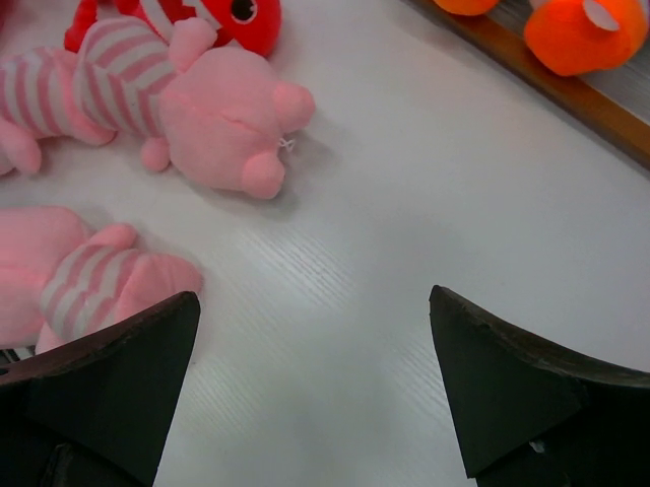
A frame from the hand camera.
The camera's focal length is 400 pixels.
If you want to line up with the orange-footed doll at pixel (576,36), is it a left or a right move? Right.
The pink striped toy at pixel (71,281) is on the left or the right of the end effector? Left.
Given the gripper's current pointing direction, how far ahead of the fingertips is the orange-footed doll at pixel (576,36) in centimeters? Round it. 23 centimeters.
